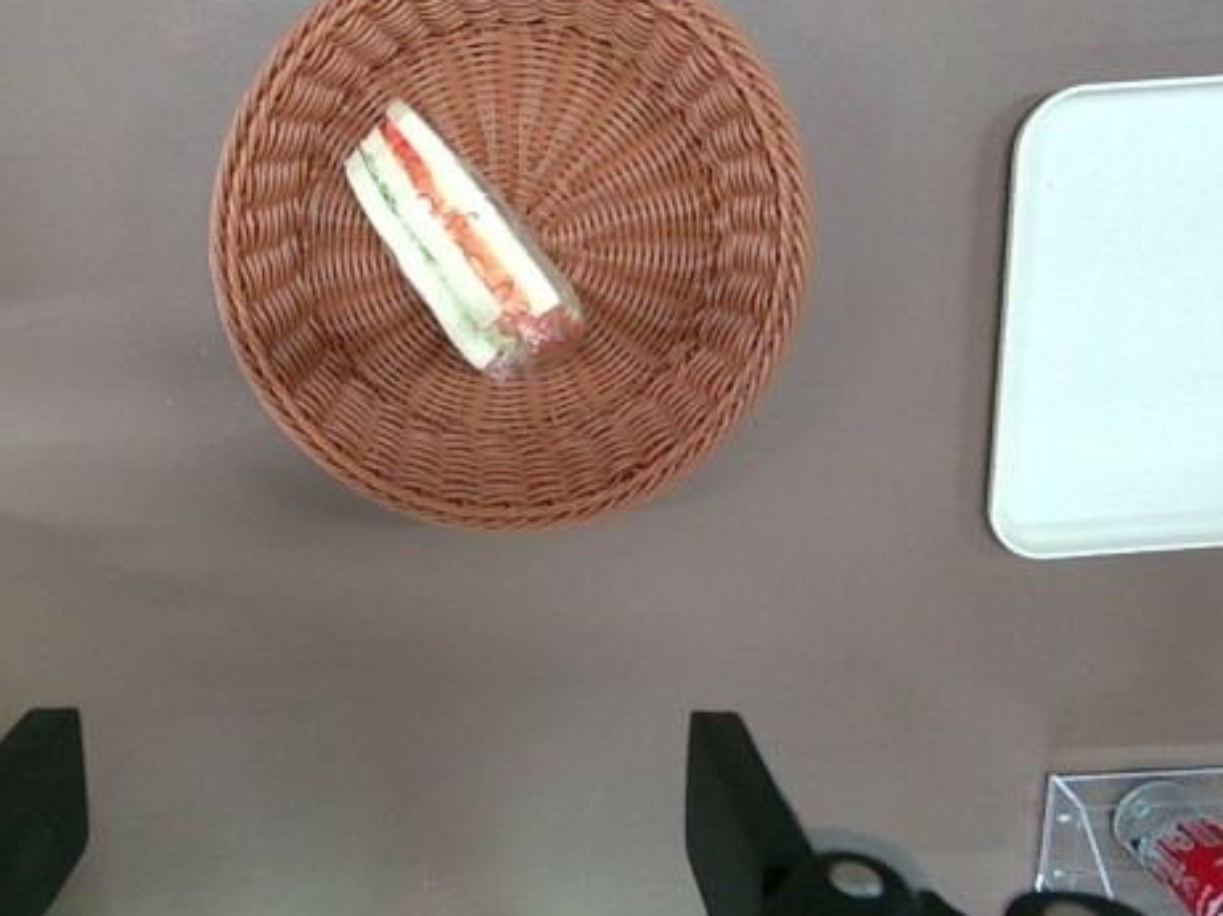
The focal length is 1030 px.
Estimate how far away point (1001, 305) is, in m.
0.56
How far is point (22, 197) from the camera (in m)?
0.55
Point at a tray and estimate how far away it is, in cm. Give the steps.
Position in the image: (1155, 345)
Edge pixels: (1150, 83), (1150, 549)
Size in the image = 549 - 83 = 466 px
Physical size ≈ 26.5 cm
Depth = focal length · physical size / size in the image = 1030 · 26.5 / 466 = 58.6 cm
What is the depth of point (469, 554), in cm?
60.7
